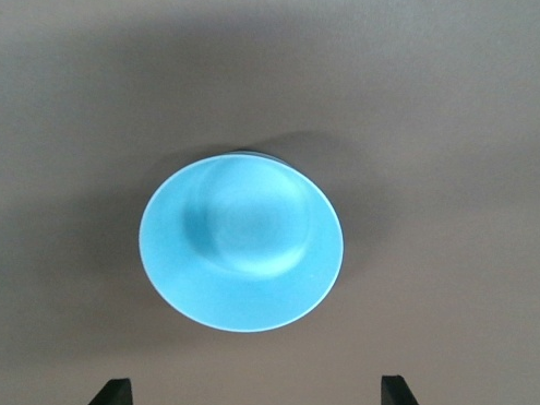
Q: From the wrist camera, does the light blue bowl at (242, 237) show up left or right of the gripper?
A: Confirmed: left.
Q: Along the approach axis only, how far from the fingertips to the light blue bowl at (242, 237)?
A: Close to 5.5 in.
